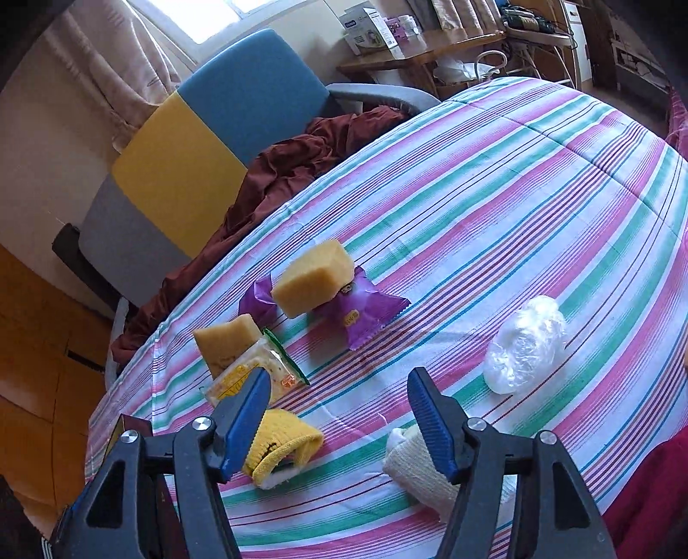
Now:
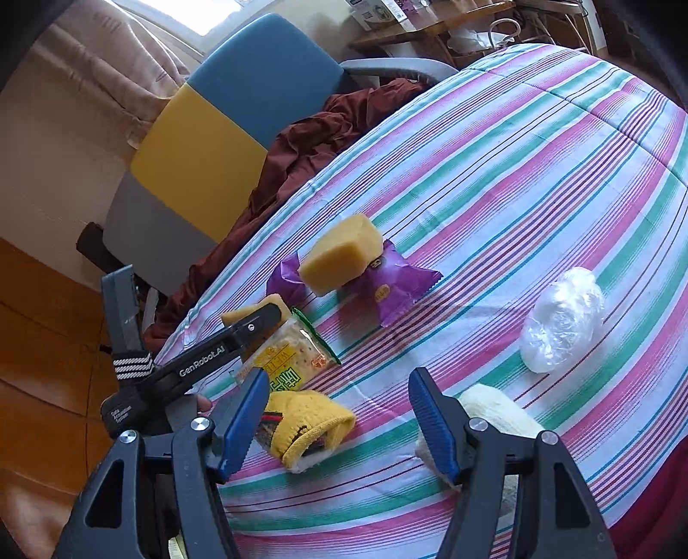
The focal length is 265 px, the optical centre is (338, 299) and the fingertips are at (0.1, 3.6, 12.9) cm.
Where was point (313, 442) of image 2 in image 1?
[283, 459]
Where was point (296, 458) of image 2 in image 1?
[265, 475]
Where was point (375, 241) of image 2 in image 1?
[347, 267]
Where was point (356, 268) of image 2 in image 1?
[328, 292]
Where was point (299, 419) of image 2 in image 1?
[268, 437]
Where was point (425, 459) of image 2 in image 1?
[394, 475]
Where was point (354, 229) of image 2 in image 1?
[328, 255]
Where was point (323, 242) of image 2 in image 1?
[297, 265]
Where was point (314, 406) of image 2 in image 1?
[283, 424]
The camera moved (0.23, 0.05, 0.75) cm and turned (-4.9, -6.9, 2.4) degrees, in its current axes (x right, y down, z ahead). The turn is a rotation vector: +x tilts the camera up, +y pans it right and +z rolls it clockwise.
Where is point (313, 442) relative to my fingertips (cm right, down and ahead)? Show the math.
In image 1: (283, 459)
Lens distortion: too large to triangulate
Depth by eye ≈ 17.3 cm
Right of the camera ≈ -1.8 cm
Down from the camera ≈ 10.5 cm
From the fingertips = (right, down, depth) − fingertips = (-1.8, 10.5, 17.3) − (0.1, 3.6, 12.9) = (-1.9, 6.9, 4.4) cm
Between the fingers? no
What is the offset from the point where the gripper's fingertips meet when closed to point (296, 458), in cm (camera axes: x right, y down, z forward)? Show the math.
In image 1: (265, 475)
Lens distortion: too large to triangulate
Depth by eye ≈ 16.7 cm
Right of the camera ≈ -3.1 cm
Down from the camera ≈ 11.7 cm
From the fingertips = (right, down, depth) − fingertips = (-3.1, 11.7, 16.7) − (0.1, 3.6, 12.9) = (-3.2, 8.1, 3.8) cm
Between the fingers? no
